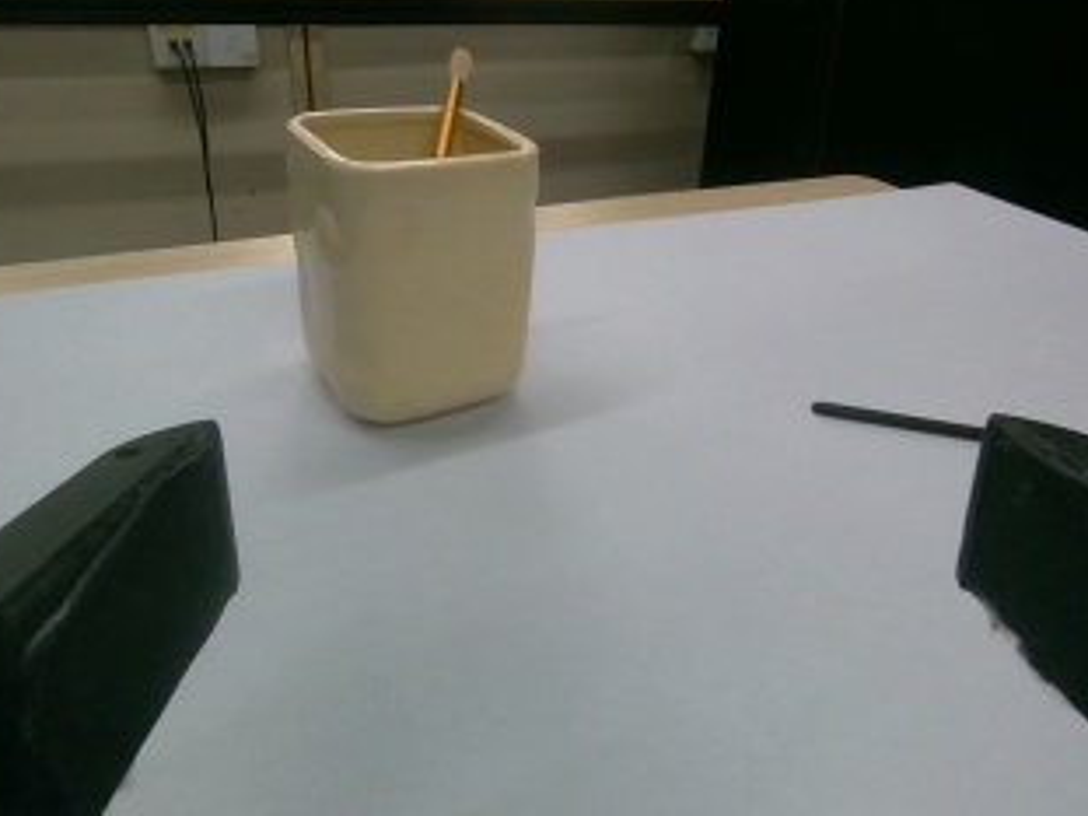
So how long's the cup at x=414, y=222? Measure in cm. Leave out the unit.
13
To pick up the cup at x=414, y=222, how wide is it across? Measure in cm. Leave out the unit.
9
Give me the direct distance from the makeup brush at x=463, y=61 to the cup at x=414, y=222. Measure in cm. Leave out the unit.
10
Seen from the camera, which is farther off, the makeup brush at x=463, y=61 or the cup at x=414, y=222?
makeup brush
